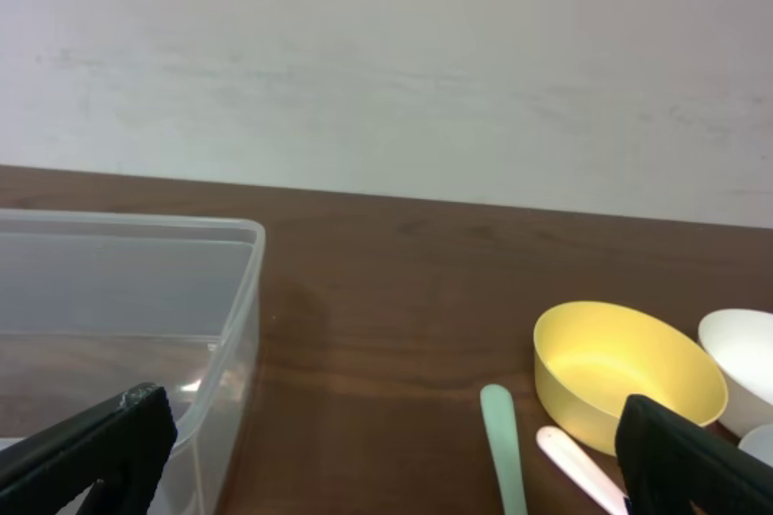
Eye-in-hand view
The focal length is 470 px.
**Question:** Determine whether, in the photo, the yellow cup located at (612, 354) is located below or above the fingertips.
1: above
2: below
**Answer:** 1: above

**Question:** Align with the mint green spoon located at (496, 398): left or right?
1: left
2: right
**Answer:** 2: right

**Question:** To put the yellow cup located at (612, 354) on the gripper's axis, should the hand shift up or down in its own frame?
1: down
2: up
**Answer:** 1: down

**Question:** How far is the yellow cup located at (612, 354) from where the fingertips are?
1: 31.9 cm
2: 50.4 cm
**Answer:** 1: 31.9 cm

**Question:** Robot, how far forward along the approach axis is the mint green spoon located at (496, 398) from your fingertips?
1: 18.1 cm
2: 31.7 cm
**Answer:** 1: 18.1 cm

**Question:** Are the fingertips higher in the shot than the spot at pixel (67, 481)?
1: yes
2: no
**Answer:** 1: yes

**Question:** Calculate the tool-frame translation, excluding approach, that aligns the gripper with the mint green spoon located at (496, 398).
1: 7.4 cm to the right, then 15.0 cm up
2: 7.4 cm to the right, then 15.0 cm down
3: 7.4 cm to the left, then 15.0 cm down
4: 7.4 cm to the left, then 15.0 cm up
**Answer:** 2: 7.4 cm to the right, then 15.0 cm down

